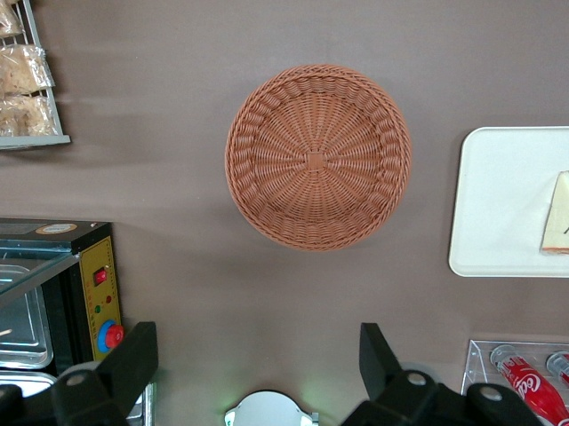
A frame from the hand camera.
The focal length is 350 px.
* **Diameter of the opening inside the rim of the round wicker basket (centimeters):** 27.4 cm
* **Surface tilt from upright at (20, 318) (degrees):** 83°
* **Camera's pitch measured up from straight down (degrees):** 15°
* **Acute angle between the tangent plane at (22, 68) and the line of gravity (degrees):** 86°
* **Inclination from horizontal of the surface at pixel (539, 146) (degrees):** 0°
